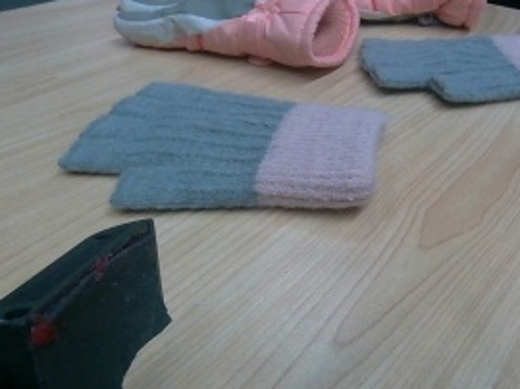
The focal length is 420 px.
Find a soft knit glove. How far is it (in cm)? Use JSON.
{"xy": [289, 27], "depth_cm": 27.6}
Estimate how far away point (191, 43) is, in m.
0.319
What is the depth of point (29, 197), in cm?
19.5
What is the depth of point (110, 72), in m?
0.303
